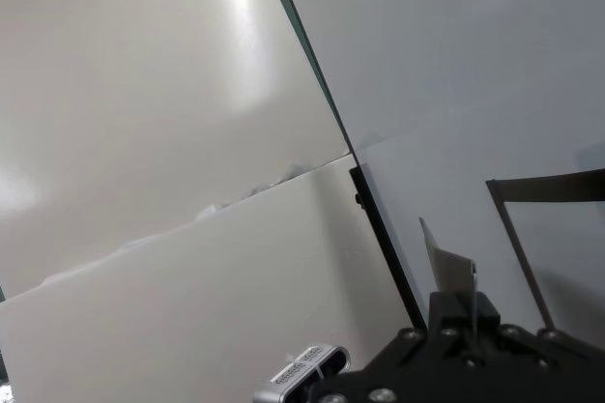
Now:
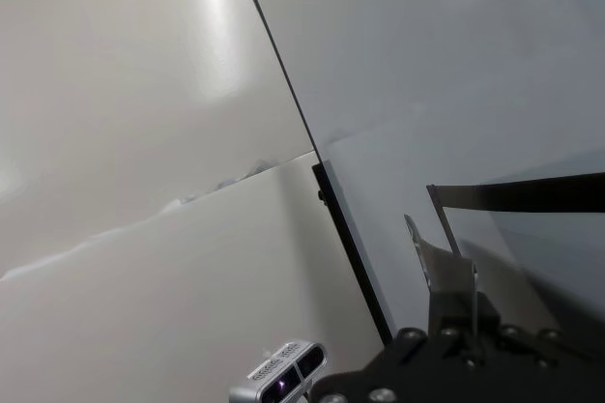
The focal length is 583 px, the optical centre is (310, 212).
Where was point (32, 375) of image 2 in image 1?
[71, 382]
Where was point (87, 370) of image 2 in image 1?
[125, 377]
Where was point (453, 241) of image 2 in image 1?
[516, 238]
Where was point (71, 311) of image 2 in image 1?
[108, 318]
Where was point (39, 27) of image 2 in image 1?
[74, 38]
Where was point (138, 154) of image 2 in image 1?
[172, 161]
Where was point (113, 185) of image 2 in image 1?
[148, 192]
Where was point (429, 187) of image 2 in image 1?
[489, 182]
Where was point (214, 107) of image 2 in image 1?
[246, 113]
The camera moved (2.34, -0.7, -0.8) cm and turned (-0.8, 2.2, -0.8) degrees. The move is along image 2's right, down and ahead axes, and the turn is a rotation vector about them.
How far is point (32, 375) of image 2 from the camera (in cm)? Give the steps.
Same point in image 1: (71, 382)
Lens distortion: small
With the camera's turn undone = (71, 382) rotated by (0.8, -2.2, 0.8) degrees = (43, 372)
Shift in x = 43 - 32 = 11 px
Pixels from centre = 43 - 310 = -267 px
Depth = (focal length · move right - pixels from centre · move ahead) / shift = (583 · 2.34 - (-267) · (-0.8)) / 11 = (1364.22 - 213.6) / 11 = 1150.62 / 11 = 104.6 cm
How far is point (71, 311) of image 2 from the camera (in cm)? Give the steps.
Same point in image 1: (108, 318)
Lens distortion: small
With the camera's turn undone = (108, 318) rotated by (0.8, -2.2, 0.8) degrees = (82, 308)
Shift in x = 82 - 71 = 11 px
Pixels from centre = 82 - 310 = -228 px
Depth = (focal length · move right - pixels from centre · move ahead) / shift = (583 · 2.34 - (-228) · (-0.8)) / 11 = (1364.22 - 182.4) / 11 = 1181.82 / 11 = 107.4 cm
